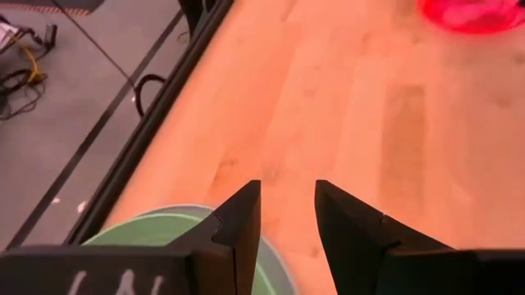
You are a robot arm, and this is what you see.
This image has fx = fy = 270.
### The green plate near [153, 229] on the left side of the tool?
Yes.

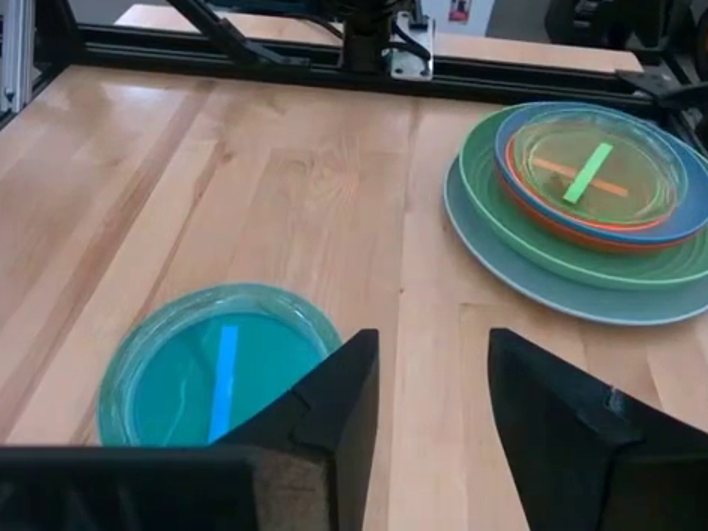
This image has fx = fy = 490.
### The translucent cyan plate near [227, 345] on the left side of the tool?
Yes.

